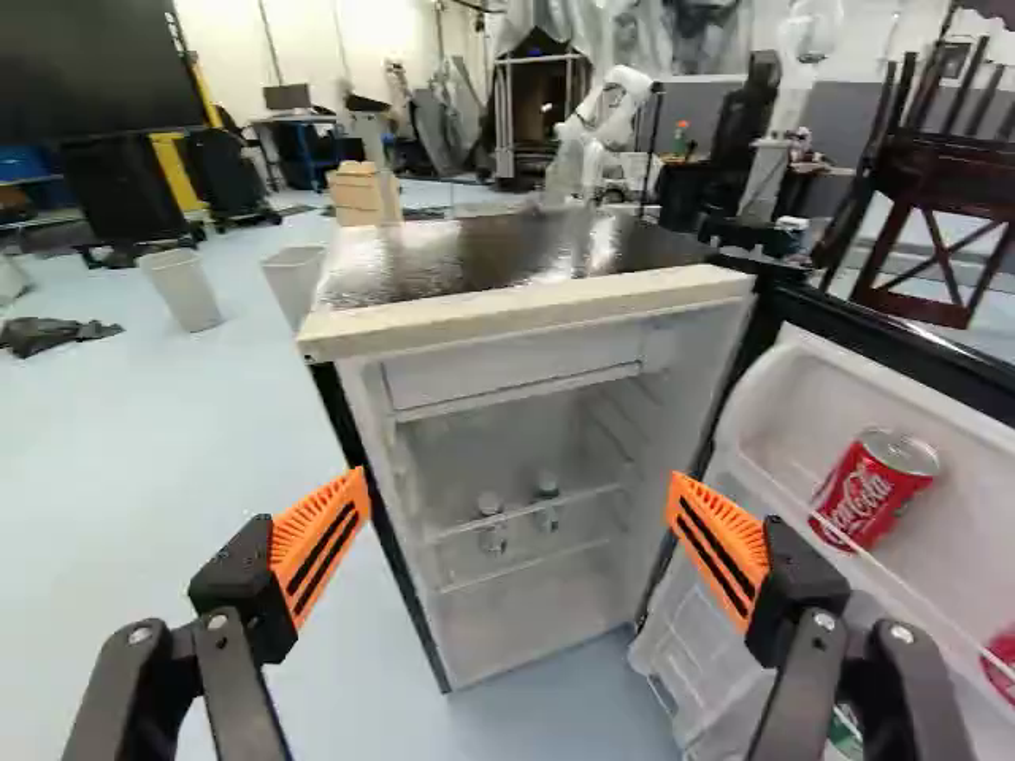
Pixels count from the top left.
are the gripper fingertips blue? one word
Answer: No
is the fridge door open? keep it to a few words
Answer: yes, it's open
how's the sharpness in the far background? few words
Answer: soft and a bit blurry
